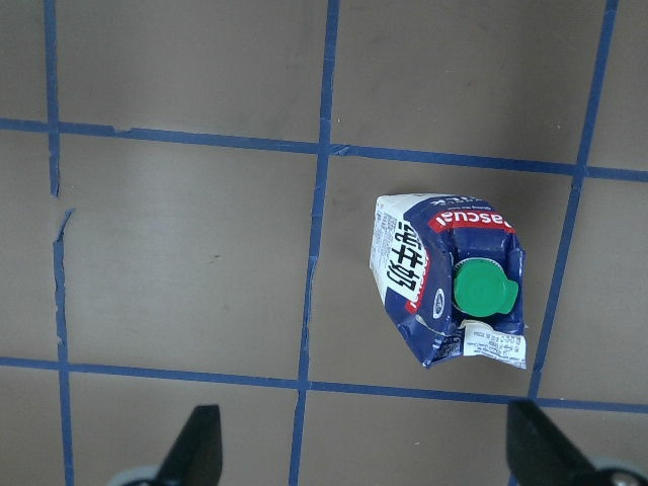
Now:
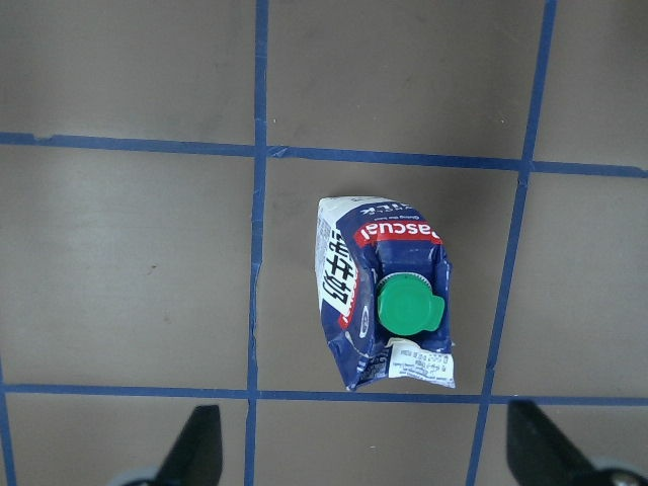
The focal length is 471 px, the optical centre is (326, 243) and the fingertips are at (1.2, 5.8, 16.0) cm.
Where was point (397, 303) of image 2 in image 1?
[473, 286]
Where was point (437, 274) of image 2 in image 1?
[511, 261]
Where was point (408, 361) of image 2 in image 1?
[482, 342]
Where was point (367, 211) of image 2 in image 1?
[437, 202]
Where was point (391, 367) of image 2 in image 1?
[465, 346]
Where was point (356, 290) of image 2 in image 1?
[426, 276]
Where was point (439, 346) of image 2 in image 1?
[513, 328]
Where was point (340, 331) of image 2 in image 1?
[409, 315]
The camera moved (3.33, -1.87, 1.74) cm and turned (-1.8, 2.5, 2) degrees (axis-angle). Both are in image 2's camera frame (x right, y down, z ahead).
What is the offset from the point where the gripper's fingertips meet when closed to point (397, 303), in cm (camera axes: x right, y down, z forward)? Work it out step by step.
In image 1: (473, 286)
Lens distortion: small
Corrected for the turn = (473, 286) rotated by (1.8, -2.5, -2) degrees = (452, 266)
Disparity in x = 452 − 397 = 55 px
Pixels from centre = 452 − 326 = 126 px
Depth = (focal length × move right − pixels from centre × move ahead) ÷ disparity = (471 × 3.33 − 126 × 1.74) ÷ 55 = (1568.43 − 219.24) ÷ 55 = 1349.19 ÷ 55 = 24.5 cm
Right of the camera = (x − centre x) × depth ÷ focal length = (397 − 326) × 24.5 ÷ 471 = 3.7 cm
Down from the camera = (y − centre y) × depth ÷ focal length = (303 − 243) × 24.5 ÷ 471 = 3.1 cm
From the fingertips = (right, down, depth) − fingertips = (3.7, 3.1, 24.5) − (1.2, 5.8, 16.0) = (2.5, -2.7, 8.5) cm
Is that point where the fingertips would close? no
